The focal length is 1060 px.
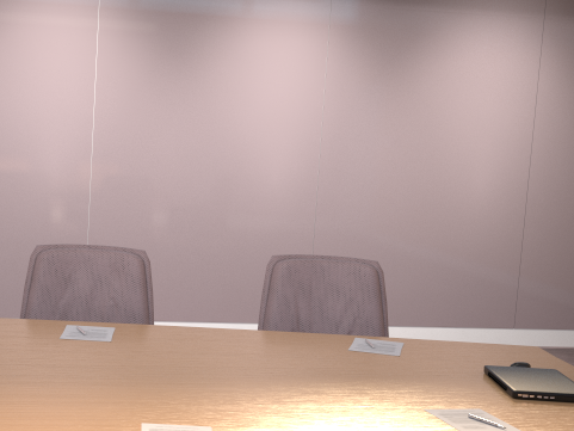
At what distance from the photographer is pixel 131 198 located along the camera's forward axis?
6.94m

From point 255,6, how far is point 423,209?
1.83 m

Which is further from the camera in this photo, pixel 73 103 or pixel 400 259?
pixel 400 259

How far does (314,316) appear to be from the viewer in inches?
172

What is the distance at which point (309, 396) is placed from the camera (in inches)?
115

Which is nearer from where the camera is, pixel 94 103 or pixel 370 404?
pixel 370 404

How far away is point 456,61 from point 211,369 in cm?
483

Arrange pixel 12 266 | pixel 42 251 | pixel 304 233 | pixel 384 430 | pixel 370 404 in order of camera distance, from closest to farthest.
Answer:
1. pixel 384 430
2. pixel 370 404
3. pixel 42 251
4. pixel 12 266
5. pixel 304 233

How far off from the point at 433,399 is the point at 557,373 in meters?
0.55

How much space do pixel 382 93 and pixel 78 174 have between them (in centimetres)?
215

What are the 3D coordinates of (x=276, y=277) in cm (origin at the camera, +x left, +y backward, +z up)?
(5, -435, -25)

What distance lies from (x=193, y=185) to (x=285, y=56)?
1.06m

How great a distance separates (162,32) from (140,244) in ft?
4.57

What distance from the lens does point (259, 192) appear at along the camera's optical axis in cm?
719

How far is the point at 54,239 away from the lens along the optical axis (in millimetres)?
6811

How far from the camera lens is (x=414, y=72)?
7.43m

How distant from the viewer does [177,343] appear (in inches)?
137

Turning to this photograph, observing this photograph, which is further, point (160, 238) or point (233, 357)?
point (160, 238)

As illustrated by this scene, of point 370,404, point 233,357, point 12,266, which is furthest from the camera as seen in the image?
point 12,266

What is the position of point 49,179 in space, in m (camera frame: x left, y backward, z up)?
(1.54, -6.76, 0.23)

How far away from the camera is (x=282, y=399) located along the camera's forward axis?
2.87m

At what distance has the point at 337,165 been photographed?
24.1ft

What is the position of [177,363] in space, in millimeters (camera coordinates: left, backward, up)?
(332, -3180, -448)
